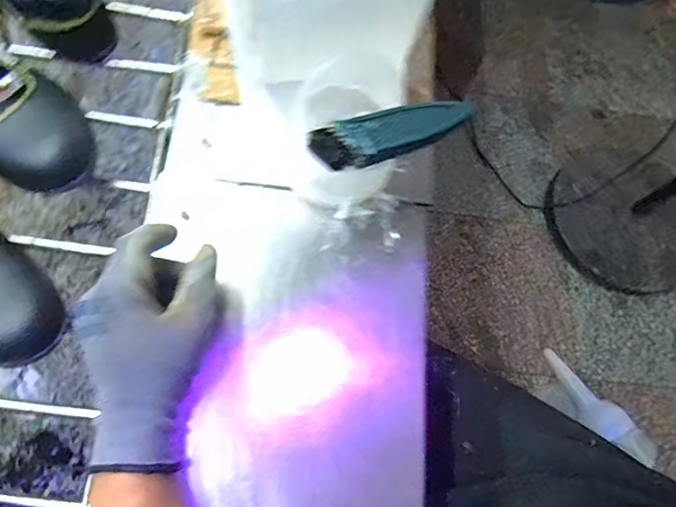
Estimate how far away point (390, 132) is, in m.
0.354
